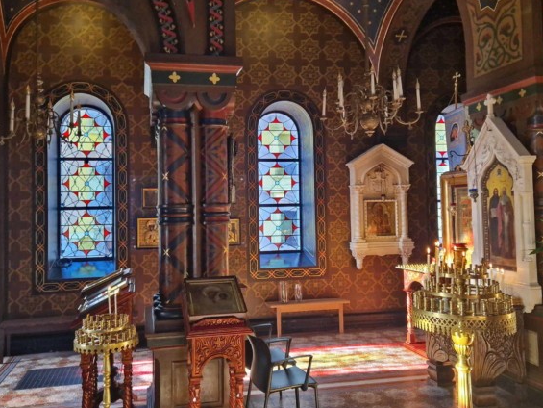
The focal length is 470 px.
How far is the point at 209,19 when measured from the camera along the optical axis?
468cm

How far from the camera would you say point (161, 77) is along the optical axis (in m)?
4.48

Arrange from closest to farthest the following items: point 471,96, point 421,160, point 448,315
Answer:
point 448,315
point 471,96
point 421,160

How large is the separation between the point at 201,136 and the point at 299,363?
12.7ft

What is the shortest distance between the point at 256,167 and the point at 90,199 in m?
3.12

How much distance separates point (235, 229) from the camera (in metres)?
8.76

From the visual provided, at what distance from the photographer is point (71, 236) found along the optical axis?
27.6 ft

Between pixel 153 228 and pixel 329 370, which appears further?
pixel 153 228

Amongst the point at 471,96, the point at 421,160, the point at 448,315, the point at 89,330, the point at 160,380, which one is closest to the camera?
the point at 448,315

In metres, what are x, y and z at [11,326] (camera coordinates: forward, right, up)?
(7.40, -4.20, -1.97)

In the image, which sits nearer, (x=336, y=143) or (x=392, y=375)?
(x=392, y=375)

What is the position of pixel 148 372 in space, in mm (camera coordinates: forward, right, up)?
(6692, -1763, -2412)

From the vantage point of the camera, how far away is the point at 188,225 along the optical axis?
4581 millimetres

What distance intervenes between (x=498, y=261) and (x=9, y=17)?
8273 millimetres

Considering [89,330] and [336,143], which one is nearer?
[89,330]

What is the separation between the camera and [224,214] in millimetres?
4633

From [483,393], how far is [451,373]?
69cm

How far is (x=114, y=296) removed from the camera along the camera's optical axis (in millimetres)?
4103

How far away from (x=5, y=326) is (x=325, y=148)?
21.0ft

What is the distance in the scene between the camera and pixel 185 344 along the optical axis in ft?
14.1

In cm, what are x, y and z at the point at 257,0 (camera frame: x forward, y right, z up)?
(899, -28, 386)

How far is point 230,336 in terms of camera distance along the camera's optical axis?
12.6ft

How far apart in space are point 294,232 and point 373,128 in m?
4.26
